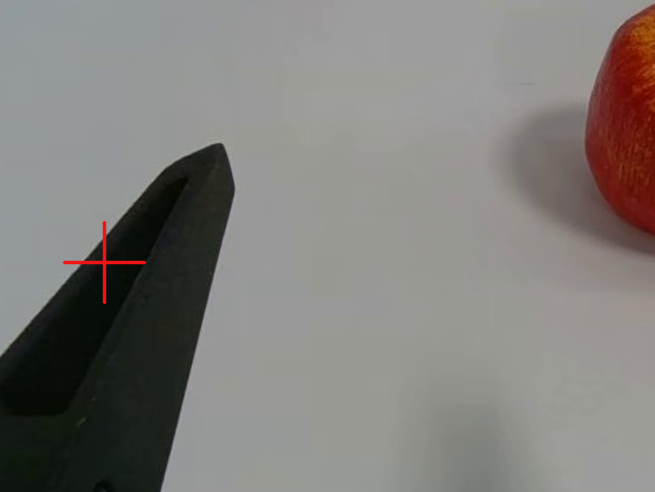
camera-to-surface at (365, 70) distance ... 33.0 centimetres
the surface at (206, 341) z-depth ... 23.2 centimetres
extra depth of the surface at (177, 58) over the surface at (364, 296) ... 10.0 centimetres
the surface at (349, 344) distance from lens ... 22.7 centimetres
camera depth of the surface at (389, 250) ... 25.3 centimetres
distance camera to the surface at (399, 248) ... 25.3 centimetres
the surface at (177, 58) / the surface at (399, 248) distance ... 14.6 centimetres
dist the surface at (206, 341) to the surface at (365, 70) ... 15.0 centimetres
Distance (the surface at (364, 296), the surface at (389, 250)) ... 2.1 centimetres
